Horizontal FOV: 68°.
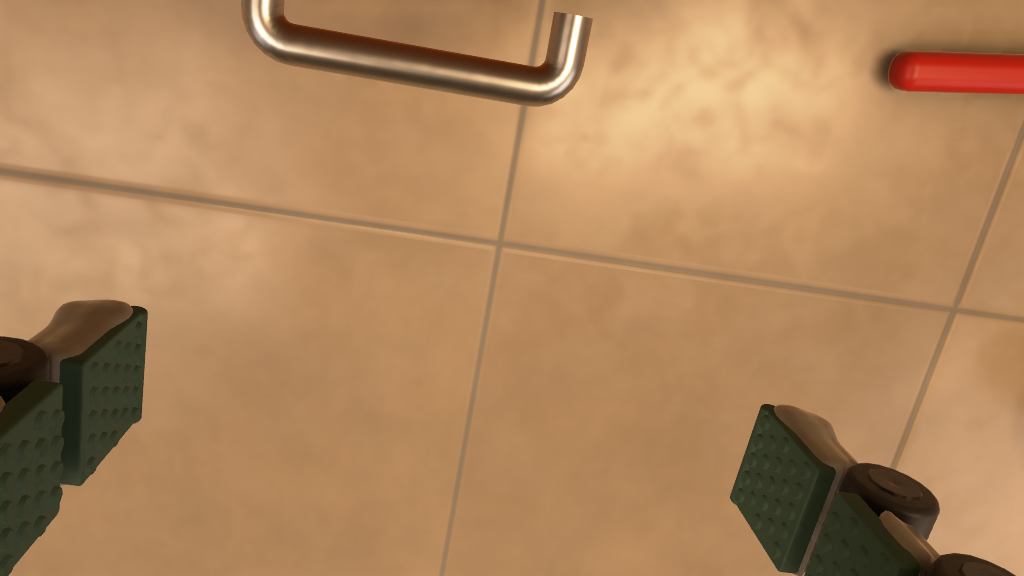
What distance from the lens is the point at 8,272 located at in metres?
0.439

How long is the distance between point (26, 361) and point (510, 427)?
1.330 ft

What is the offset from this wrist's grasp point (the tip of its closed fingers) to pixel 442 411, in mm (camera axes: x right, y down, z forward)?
(-35, 56, 344)

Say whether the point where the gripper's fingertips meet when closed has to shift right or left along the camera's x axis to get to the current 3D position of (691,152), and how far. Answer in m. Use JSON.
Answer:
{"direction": "right", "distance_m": 0.115}

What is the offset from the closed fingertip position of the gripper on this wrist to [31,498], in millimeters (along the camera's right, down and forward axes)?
(-54, 5, -45)

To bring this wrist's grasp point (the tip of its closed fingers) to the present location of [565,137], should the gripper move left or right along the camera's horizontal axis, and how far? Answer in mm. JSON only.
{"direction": "right", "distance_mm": 40}

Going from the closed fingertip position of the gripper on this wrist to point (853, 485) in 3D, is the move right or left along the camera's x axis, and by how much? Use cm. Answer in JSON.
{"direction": "right", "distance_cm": 6.6}

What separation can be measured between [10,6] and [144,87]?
0.073 metres

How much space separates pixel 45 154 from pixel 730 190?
1.272 feet

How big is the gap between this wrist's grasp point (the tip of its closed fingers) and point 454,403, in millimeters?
348

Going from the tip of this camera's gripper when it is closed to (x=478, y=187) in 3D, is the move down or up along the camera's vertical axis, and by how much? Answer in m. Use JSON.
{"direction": "up", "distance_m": 0.082}

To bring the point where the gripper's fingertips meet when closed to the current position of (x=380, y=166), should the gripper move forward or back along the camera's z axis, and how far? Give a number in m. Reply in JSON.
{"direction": "forward", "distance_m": 0.289}

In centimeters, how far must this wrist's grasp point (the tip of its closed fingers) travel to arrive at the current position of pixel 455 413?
35.1

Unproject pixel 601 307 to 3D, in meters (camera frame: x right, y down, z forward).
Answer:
(0.056, 0.012, 0.477)

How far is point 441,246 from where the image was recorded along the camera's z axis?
455mm

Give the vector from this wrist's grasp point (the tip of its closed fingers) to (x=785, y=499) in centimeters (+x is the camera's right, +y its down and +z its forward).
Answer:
(5.9, 1.5, -0.9)

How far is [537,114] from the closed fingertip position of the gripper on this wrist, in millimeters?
312

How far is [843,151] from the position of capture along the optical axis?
0.456 m

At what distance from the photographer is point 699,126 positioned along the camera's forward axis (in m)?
0.444

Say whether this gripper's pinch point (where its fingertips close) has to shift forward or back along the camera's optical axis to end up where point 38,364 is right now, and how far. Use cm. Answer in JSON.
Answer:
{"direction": "back", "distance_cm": 3.9}
